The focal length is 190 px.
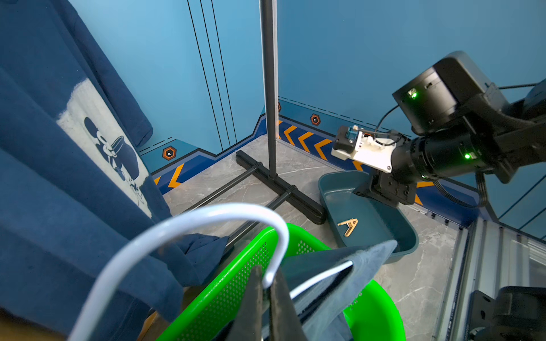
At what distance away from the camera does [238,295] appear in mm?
374

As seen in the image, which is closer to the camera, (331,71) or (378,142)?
(378,142)

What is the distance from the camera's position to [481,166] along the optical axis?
8.11 inches

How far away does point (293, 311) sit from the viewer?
0.07 meters

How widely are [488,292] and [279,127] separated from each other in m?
0.77

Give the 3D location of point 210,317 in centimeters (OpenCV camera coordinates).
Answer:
(-9.8, 24.4, 33.1)

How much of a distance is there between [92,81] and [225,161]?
46.1cm

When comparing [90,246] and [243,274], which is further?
[243,274]

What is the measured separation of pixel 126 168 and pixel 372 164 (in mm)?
416

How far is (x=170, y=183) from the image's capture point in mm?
656

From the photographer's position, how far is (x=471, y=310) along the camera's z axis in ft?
1.18

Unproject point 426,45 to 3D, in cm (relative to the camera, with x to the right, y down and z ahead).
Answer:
(35.8, -25.7, 42.9)

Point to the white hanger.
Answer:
(207,215)

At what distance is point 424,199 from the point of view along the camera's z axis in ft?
1.89

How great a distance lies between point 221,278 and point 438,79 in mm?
403

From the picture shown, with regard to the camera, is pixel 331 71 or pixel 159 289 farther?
pixel 331 71

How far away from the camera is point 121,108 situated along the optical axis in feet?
1.30

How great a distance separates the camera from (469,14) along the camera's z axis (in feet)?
1.21
